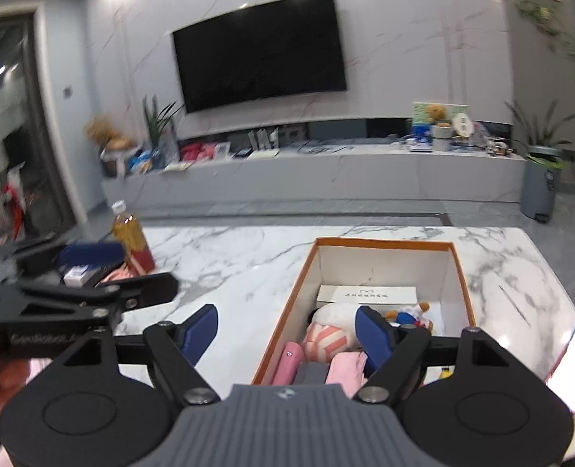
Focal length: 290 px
Prompt: Give the 3D distance separating point (500, 432) and point (410, 344).
Response: 4.2 cm

Prompt: Point (183, 369) — depth?
Response: 6.5 cm

Prompt: Length of the straight line joining point (139, 349) and point (183, 369)?
Response: 2.4 cm

Prompt: Between point (413, 346) and point (91, 341), what's the distance?
Response: 9.7 cm

Prompt: Say whether point (410, 344) sits closer to the lens than point (500, 432) does.
Response: No

